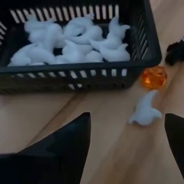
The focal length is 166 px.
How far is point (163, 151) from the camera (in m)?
0.13
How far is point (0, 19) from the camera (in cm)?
16.8
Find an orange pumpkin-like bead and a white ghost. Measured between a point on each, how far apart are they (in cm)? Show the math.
Orange pumpkin-like bead: pixel (152, 78), depth ≈ 14.9 cm
White ghost: pixel (146, 111), depth ≈ 13.5 cm
Offset in the image plane ≈ 2.9 cm
Depth offset = 14.9 − 13.5 = 1.4 cm
Total distance = √(offset in the image plane² + depth offset²) = √(2.9² + 1.4²) = 3.2 cm
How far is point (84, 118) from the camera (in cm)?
9.5
